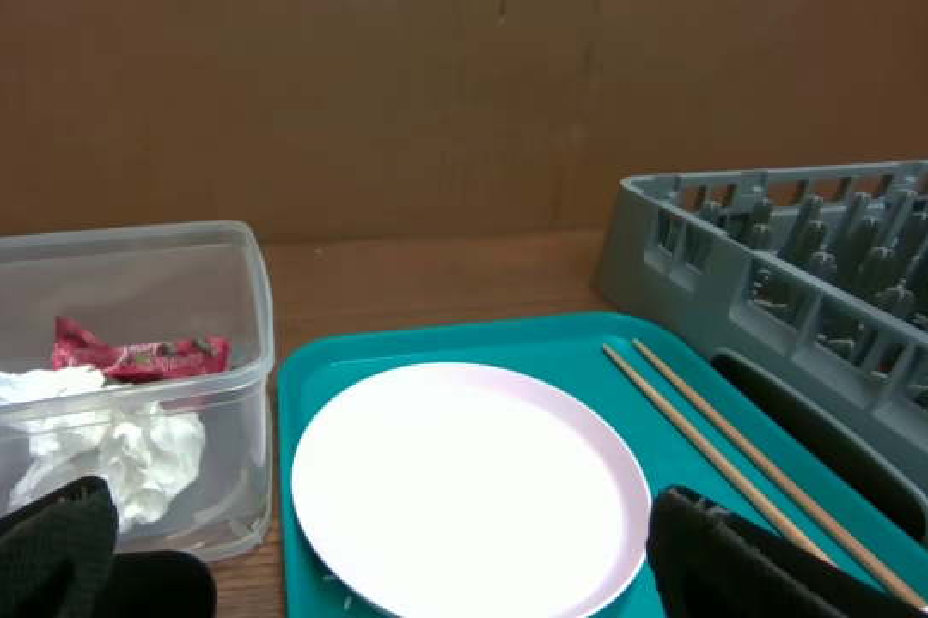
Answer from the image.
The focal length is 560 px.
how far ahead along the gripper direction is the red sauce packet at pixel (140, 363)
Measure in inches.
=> 8.7in
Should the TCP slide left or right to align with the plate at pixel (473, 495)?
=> Right
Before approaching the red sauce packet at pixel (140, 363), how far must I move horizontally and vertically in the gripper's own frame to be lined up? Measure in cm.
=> 15.0cm to the left / 10.7cm down
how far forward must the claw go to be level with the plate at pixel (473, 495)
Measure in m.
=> 0.157m
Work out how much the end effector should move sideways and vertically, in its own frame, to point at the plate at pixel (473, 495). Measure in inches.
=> 1.9in to the right / 5.9in down
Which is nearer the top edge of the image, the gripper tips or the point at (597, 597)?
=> The gripper tips
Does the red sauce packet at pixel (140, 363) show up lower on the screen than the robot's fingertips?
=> No
